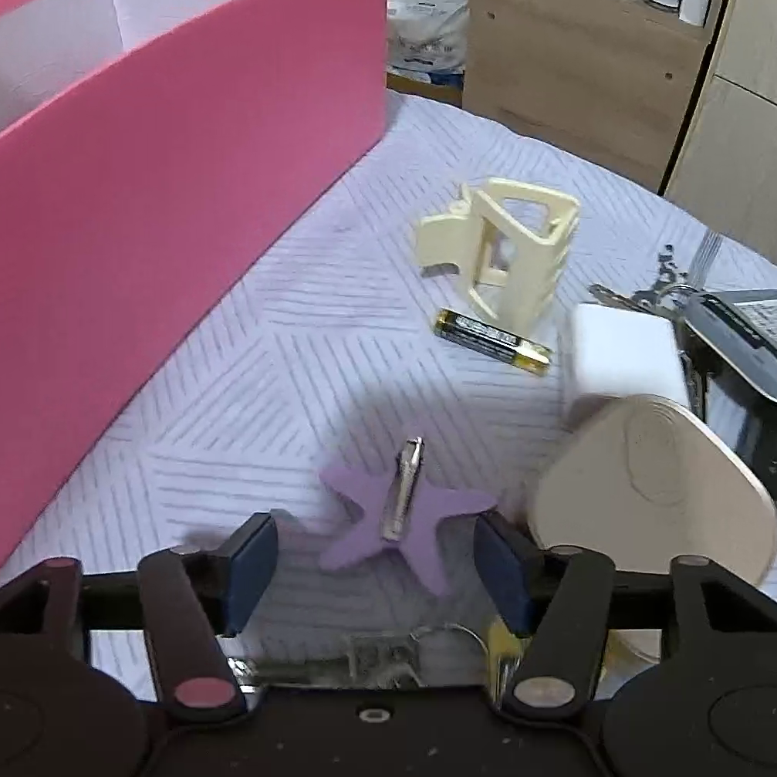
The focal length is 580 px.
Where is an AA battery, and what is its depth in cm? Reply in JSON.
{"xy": [490, 339], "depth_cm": 20.2}
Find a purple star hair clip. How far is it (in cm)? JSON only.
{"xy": [429, 525], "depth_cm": 17.0}
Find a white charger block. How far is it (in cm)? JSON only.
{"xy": [622, 356], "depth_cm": 18.4}
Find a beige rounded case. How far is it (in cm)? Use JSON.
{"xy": [652, 478], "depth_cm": 15.3}
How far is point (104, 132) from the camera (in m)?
0.128
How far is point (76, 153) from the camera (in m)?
0.123
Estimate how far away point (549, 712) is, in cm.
5.3
